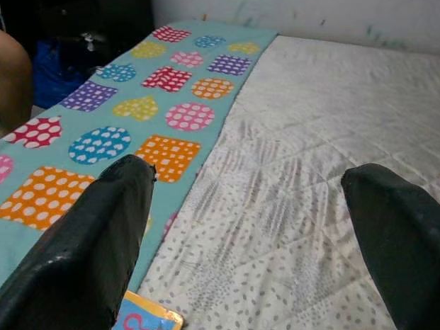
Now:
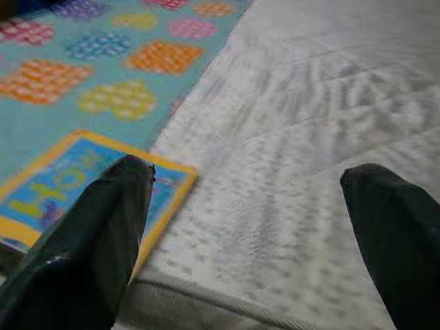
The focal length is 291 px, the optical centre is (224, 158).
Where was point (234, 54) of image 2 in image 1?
[228, 150]
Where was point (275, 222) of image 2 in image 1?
out of view
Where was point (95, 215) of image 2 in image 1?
on the gripper
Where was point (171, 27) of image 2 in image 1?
[169, 115]
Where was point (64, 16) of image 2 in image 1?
[70, 105]
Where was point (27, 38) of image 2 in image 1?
[36, 137]
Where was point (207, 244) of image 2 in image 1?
out of view
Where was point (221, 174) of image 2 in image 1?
[206, 320]
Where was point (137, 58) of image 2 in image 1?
hidden
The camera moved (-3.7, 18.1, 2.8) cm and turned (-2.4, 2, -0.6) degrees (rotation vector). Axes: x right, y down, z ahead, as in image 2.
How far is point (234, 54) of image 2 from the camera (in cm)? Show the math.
In image 1: (228, 150)
Lens distortion: small
Corrected for the turn = (228, 150) rotated by (2.4, -2, 0.6) degrees = (218, 138)
Disparity in y = 138 - 54 = 84 px
Pixels from centre = 138 - 158 = -20 px
Depth = (focal length × move down - pixels from centre × move ahead) / disparity = (291 × 18.1 - (-20) × 2.8) / 84 = (5267.1 - (-56)) / 84 = 5323.1 / 84 = 63.4 cm
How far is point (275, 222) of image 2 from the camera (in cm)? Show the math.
In image 1: out of view, so can't triangulate
Depth by eye ≈ 31.9 cm
